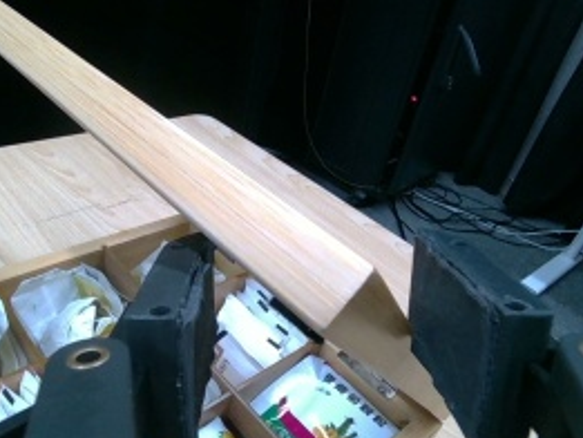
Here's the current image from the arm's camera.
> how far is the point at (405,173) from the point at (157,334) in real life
around 1.89 m
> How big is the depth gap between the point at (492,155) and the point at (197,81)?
around 0.86 m
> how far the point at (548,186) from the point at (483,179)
around 0.28 m
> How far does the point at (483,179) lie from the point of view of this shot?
around 2.30 m
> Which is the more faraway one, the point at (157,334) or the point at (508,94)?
the point at (508,94)
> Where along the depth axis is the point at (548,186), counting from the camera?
around 2.11 m
